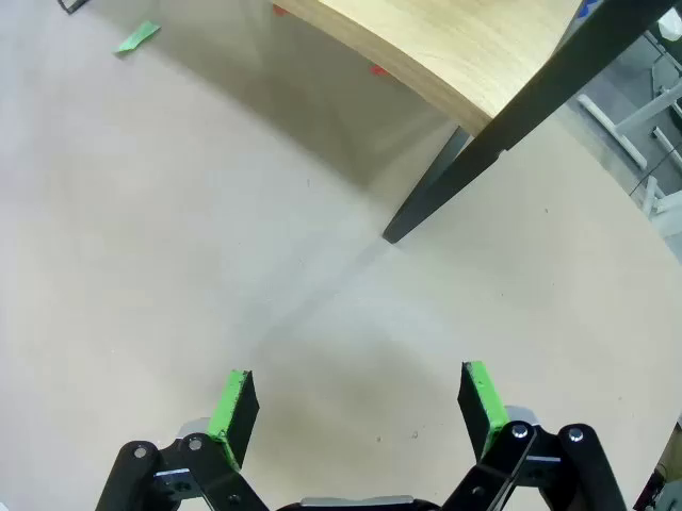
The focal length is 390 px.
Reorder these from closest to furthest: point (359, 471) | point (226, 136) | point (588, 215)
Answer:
point (359, 471), point (226, 136), point (588, 215)

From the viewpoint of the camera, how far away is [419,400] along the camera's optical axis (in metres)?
0.254

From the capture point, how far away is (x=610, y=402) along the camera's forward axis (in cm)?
27.4

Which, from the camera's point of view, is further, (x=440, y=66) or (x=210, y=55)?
(x=210, y=55)

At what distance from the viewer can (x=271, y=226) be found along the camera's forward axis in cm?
25.9

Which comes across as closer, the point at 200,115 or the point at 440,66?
the point at 440,66

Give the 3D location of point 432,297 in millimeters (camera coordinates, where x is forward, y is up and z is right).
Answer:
(266, -23, 64)

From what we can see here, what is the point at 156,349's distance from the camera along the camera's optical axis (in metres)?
0.236

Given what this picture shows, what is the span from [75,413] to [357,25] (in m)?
0.299

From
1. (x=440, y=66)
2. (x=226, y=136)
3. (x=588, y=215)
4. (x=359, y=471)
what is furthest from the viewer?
(x=588, y=215)

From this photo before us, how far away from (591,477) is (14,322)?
1.172 feet

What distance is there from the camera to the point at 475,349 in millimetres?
264

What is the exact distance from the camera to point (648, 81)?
1.453 m

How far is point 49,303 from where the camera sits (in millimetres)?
229

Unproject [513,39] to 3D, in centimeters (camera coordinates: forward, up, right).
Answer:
(11.5, 8.3, 6.3)

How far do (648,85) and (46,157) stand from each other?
244.9 cm

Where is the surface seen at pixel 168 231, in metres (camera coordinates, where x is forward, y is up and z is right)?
(0.249, 0.023, -0.121)

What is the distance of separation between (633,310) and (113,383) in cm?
44.7

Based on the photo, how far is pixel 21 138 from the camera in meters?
0.241

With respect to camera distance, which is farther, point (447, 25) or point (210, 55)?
point (210, 55)

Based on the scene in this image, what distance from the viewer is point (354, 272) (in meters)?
0.261

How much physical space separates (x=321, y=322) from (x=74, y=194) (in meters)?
0.215

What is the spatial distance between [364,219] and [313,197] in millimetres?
39
